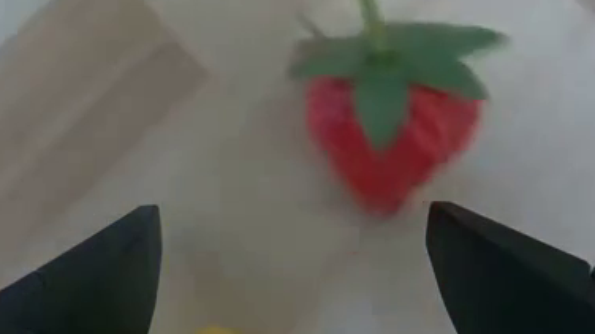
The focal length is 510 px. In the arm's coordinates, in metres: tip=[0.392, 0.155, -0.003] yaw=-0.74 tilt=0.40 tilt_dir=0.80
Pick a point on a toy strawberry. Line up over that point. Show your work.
Toy strawberry: pixel (388, 119)
Going straight down, the gripper lands at: (293, 216)
Offset right in the picture ≈ 0.014 m
Offset up in the picture ≈ 0.020 m
Picture right, in the arm's axes = (cos(yaw), sin(yaw)) = (cos(-0.74), sin(-0.74)) = (0.738, -0.674)
Picture up, in the arm's axes = (-sin(yaw), cos(yaw)) = (0.674, 0.738)
Move = offset right × picture right + offset up × picture up = 0.014 × (0.738, -0.674) + 0.020 × (0.674, 0.738) = (0.024, 0.005) m
Goal = tip + move = (0.392, 0.155) + (0.024, 0.005) = (0.416, 0.160) m
Length of the move = √(0.024² + 0.005²) = 0.025 m
Already lined up (within 0.02 m)? 0.025 ≥ 0.02, so no
